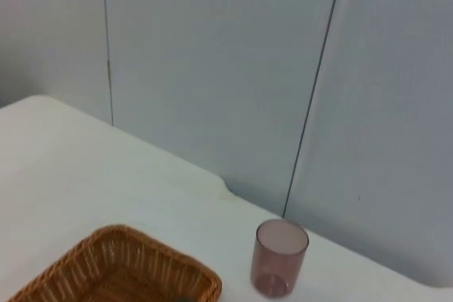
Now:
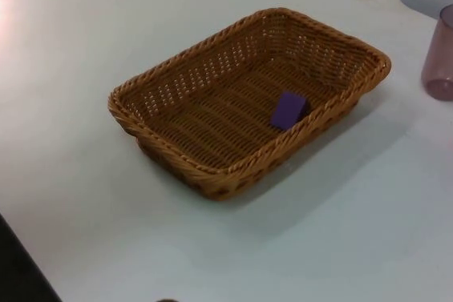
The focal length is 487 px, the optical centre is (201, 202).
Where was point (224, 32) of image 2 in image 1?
[62, 260]
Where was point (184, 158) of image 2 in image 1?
out of view
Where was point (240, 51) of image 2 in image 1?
[80, 272]
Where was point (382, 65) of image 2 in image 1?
[214, 286]
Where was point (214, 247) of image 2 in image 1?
out of view
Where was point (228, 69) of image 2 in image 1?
[70, 293]
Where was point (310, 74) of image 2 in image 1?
[152, 285]
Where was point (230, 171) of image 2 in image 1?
out of view
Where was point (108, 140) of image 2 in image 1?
out of view
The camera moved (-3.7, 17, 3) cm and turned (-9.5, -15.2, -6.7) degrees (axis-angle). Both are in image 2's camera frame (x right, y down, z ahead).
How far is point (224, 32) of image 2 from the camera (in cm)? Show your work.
Same point in image 1: (62, 260)
Lens distortion: small
Corrected for the turn = (62, 260) rotated by (9.5, 15.2, 6.7) degrees = (194, 170)
Shift in y = 170 − 32 = 138 px
Pixels from centre = 170 − 202 = -32 px
Depth = (focal length × move down − pixels from centre × move ahead) / shift = (487 × 17 − (-32) × 3) / 138 = (8279 − (-96)) / 138 = 8375 / 138 = 60.7 cm
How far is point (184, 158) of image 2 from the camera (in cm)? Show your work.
Same point in image 1: out of view, so can't triangulate
Depth by eye ≈ 46.4 cm
